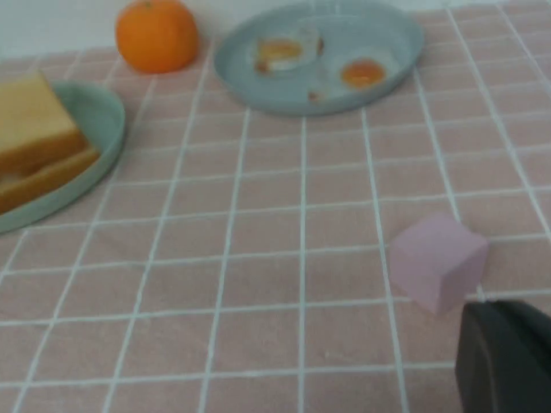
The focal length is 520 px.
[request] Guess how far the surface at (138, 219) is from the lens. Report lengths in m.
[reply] Around 0.361 metres.
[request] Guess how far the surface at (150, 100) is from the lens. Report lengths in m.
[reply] Around 0.480 metres.
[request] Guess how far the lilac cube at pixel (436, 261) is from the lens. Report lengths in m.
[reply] Around 0.252 metres.
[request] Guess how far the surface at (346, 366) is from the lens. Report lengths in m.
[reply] Around 0.257 metres.
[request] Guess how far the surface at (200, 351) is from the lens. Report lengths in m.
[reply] Around 0.276 metres.
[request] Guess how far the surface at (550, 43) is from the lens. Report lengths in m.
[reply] Around 0.459 metres.
